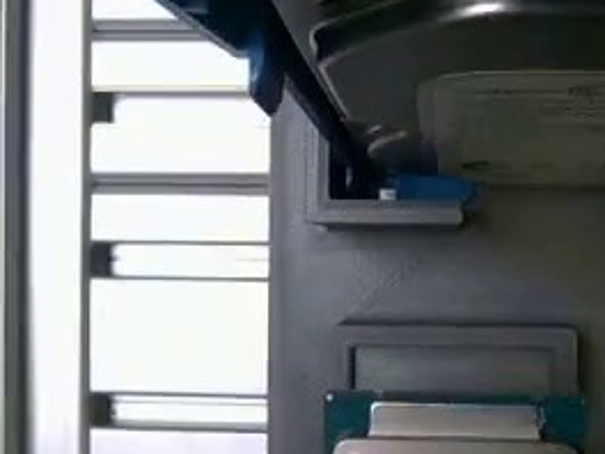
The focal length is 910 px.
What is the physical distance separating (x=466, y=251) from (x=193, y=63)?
8.5 cm

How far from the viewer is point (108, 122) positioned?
240mm

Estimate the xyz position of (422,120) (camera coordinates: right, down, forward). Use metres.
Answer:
(0.018, -0.015, 0.130)

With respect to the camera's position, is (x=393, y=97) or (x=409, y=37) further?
(x=393, y=97)

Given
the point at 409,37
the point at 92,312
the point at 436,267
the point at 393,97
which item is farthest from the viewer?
the point at 92,312

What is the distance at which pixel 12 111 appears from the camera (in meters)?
0.24

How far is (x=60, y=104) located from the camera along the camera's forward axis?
24.1 centimetres

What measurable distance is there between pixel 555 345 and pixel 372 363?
42 millimetres

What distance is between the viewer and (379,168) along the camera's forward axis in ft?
0.64

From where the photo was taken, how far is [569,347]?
0.662 feet

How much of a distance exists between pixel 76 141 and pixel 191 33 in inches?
1.60

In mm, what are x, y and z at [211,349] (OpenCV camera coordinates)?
(-23, 32, 233)

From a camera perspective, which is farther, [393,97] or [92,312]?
[92,312]

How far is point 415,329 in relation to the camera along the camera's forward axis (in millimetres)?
209

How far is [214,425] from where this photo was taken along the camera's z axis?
234 mm

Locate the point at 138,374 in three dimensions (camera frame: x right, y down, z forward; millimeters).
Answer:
(-42, 38, 237)

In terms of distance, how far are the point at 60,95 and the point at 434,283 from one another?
4.27 inches

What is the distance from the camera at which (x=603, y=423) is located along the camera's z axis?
0.21 meters

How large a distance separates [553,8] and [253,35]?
3.0 cm

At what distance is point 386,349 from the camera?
0.684 ft

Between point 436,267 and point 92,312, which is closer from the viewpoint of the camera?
point 436,267

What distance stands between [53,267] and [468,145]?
0.428ft

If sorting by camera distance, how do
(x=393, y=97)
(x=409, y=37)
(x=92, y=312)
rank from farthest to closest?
1. (x=92, y=312)
2. (x=393, y=97)
3. (x=409, y=37)
